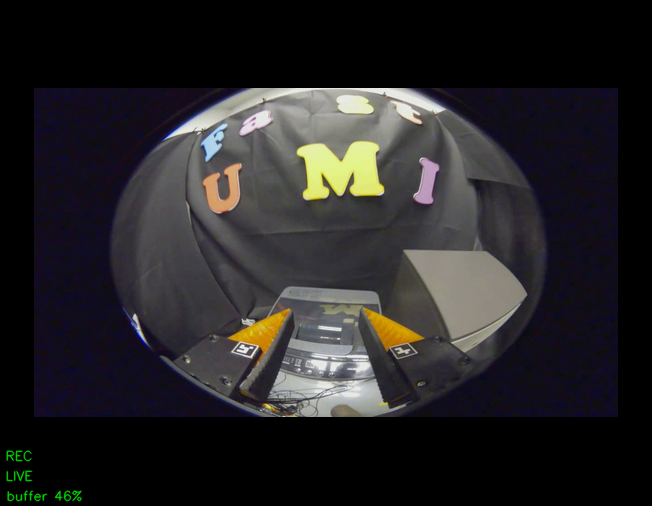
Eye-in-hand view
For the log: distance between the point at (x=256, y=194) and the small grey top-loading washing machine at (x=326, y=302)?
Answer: 64.4 cm
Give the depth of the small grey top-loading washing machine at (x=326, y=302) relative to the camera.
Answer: 45.5 cm
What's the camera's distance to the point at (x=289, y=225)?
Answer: 67.9 cm
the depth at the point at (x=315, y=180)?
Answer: 56.1 cm
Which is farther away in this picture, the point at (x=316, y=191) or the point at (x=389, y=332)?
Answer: the point at (x=316, y=191)
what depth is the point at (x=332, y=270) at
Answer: 79.5 cm
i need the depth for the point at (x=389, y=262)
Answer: 75.2 cm
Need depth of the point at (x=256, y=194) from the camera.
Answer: 60.1 cm
